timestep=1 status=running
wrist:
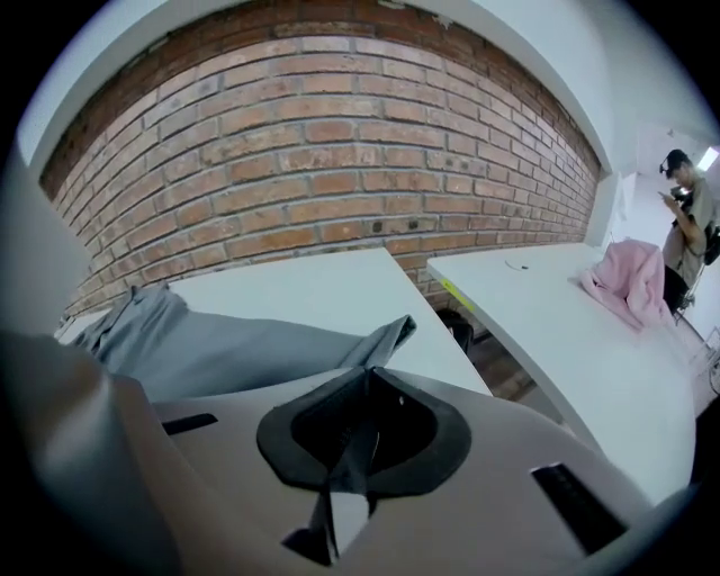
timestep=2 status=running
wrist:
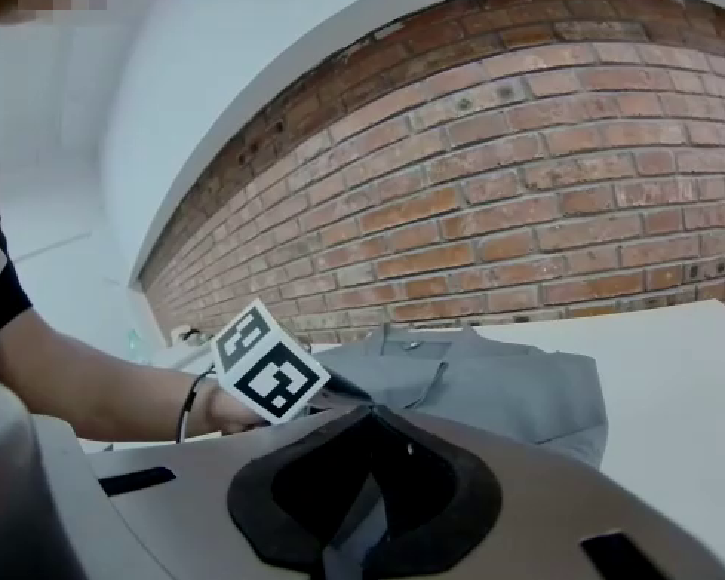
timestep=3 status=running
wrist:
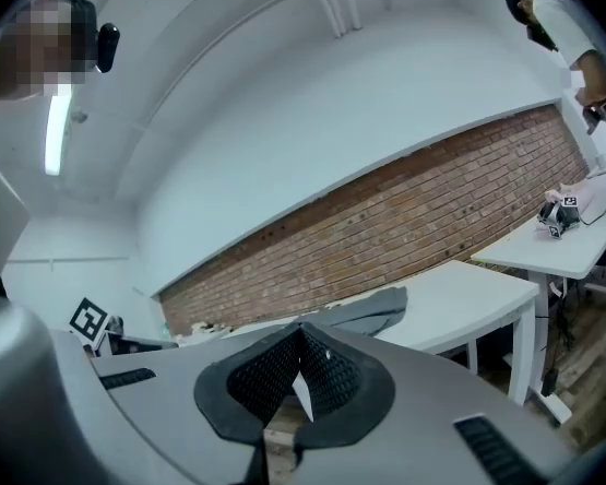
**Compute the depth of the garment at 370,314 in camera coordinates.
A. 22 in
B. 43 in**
A.

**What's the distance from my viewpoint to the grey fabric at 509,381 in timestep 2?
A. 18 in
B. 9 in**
B.

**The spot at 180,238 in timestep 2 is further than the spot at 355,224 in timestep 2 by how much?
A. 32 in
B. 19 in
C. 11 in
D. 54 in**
B.

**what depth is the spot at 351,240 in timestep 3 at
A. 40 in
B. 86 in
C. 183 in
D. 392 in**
A.

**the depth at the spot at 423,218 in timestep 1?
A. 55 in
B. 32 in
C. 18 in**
C.

